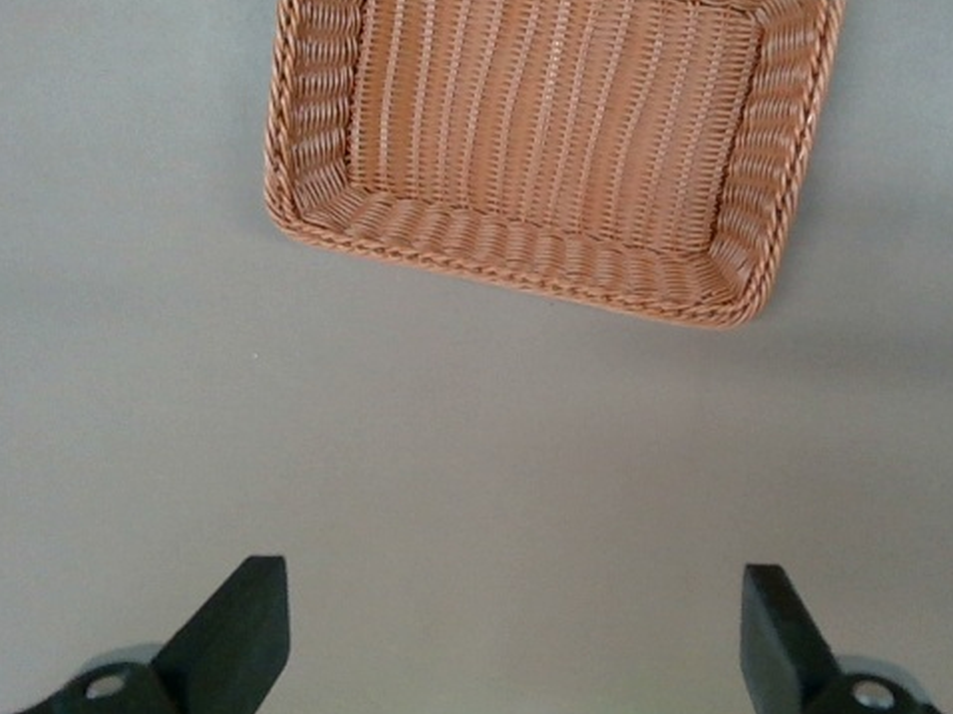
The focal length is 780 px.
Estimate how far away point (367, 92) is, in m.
0.548
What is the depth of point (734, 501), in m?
0.624
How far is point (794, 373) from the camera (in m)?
0.594
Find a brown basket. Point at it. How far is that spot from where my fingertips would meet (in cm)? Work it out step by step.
Where the fingertips would meet: pixel (516, 606), depth ≈ 16.4 cm
Brown basket: pixel (547, 90), depth ≈ 54.4 cm
Forward = object depth - fingertip depth = 54.4 - 16.4 = 38.0 cm
Right of the fingertips ≈ -0.2 cm
Down from the fingertips ≈ -21.9 cm
Total distance = √(forward² + right² + down²) = √(38.0² + (-0.2)² + (-21.9)²) = 43.9 cm
